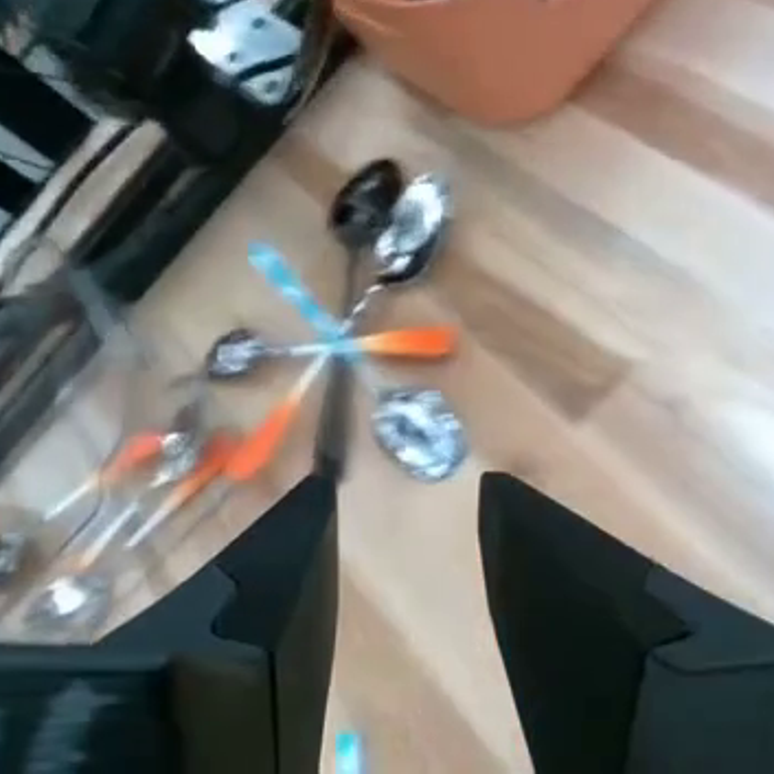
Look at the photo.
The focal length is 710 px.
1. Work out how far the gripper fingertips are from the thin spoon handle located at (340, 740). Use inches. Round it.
11 inches
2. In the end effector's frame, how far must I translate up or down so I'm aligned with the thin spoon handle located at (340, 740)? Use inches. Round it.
down: 9 inches
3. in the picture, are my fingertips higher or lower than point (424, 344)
lower
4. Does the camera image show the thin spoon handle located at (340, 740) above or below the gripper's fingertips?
below
